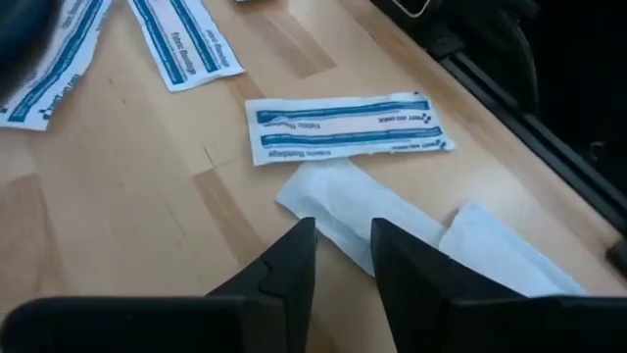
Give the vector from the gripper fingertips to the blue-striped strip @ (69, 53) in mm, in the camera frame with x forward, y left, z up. (23, 114, 72)
